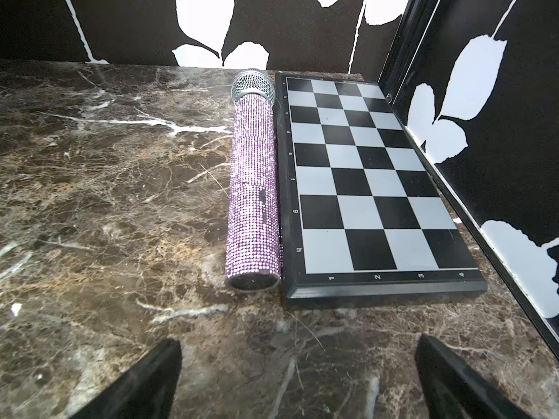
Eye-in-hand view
measured depth of pixel [261, 188]:
7.2 inches
pixel [264, 16] depth (from camera):
12.9 inches
camera-to-pixel [467, 309] distance:
6.7 inches
